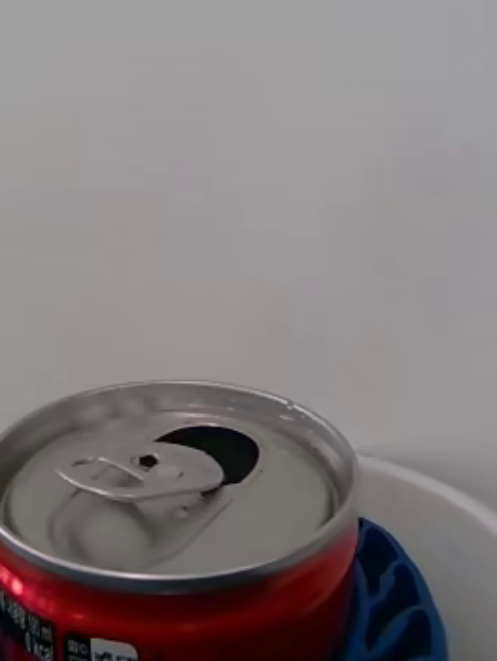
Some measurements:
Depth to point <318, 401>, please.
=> around 0.311 metres
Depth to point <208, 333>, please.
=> around 0.303 metres
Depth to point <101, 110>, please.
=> around 0.259 metres
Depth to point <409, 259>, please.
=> around 0.270 metres
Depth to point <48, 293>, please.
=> around 0.307 metres
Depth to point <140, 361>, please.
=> around 0.316 metres
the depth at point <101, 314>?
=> around 0.307 metres
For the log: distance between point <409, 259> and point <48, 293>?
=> around 0.146 metres
